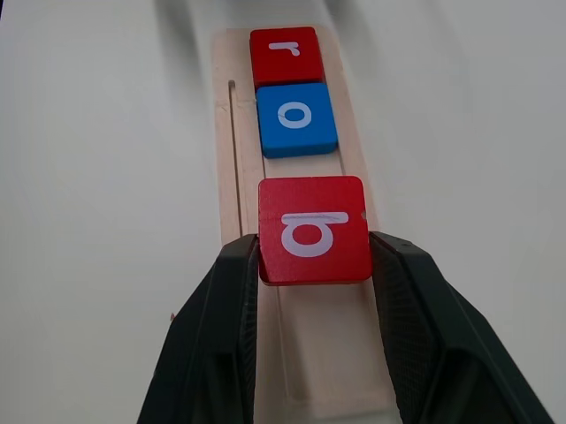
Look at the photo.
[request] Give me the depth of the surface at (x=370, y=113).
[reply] 148 millimeters
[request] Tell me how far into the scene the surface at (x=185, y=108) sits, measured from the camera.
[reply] 146 millimeters
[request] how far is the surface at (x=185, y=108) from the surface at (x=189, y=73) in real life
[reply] 18 millimeters
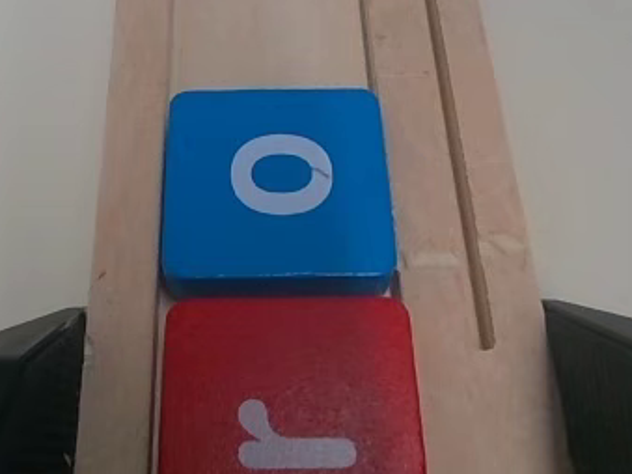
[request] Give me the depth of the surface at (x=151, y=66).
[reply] 107 millimeters
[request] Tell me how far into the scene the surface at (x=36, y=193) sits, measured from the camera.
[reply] 109 millimeters
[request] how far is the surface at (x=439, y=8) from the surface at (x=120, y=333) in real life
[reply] 68 millimeters
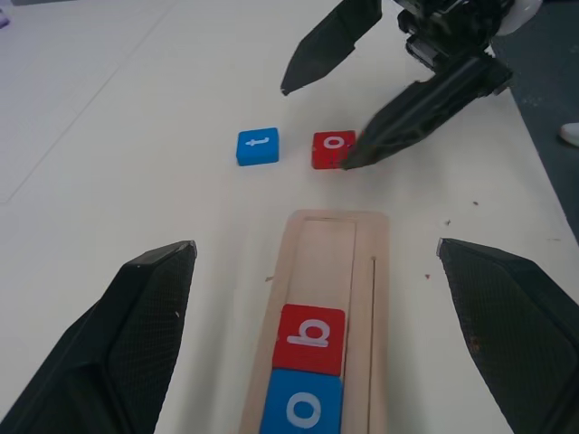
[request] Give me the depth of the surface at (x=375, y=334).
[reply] 148 millimeters
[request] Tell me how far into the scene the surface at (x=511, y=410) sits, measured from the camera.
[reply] 70 millimeters
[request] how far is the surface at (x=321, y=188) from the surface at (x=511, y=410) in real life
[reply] 158 millimeters
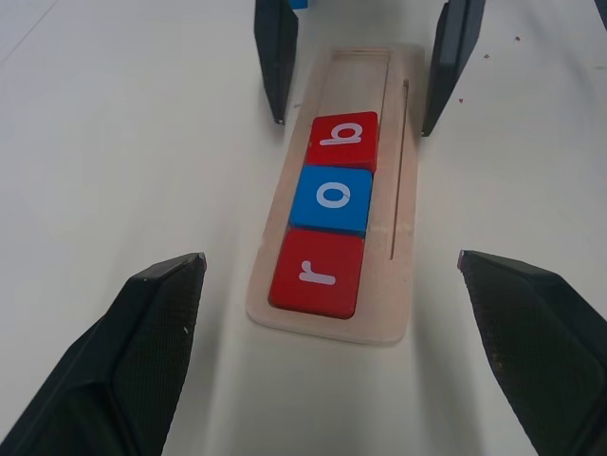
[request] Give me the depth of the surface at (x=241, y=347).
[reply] 123 millimeters
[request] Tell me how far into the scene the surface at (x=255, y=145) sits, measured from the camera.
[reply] 172 millimeters
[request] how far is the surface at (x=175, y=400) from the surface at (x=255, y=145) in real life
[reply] 120 millimeters
